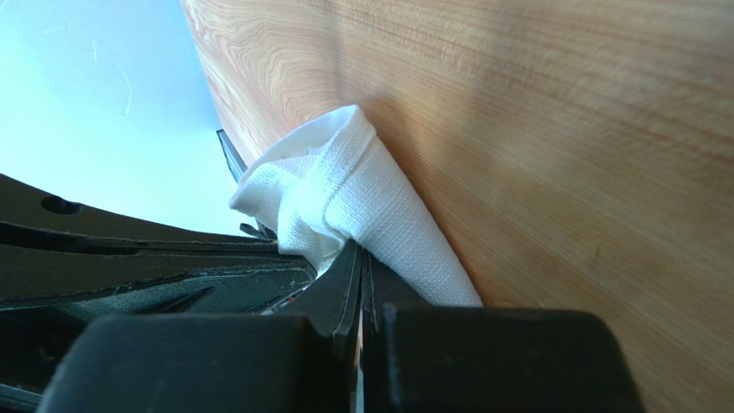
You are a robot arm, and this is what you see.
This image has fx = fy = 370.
Estimate how far the spot at pixel (128, 184) lies from the spot at pixel (373, 33) in the physical scene.
A: 82.2 inches B: 45.1 inches C: 24.8 inches
C: 24.8 inches
What's the depth to the spot at pixel (86, 249)?
A: 4.3 inches B: 2.3 inches
A: 4.3 inches
Can you tell how far the spot at pixel (128, 184) is from the camera?
A: 23.8 inches B: 43.9 inches
A: 23.8 inches
Give the depth of the spot at pixel (143, 54) relative to the camera.
A: 38.2 inches B: 9.8 inches C: 19.4 inches D: 5.0 inches
C: 19.4 inches
Relative to the camera, is the spot at pixel (431, 77) farther off than the spot at pixel (348, 71)?
A: Yes B: No
B: No
Using depth, how far is the spot at pixel (344, 75) from the spot at pixel (143, 54)?
A: 48.4 inches B: 30.4 inches C: 77.2 inches D: 19.1 inches
D: 19.1 inches
